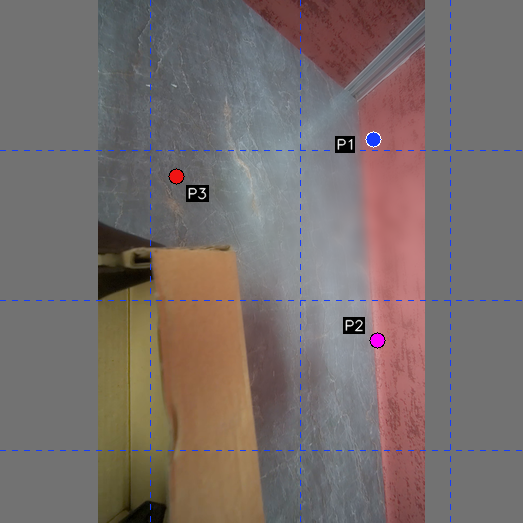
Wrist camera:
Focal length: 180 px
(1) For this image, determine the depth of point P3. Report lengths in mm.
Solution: 214
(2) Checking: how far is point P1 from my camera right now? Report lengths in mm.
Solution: 444
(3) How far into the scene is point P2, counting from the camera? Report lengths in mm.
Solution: 363
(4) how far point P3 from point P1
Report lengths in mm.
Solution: 457
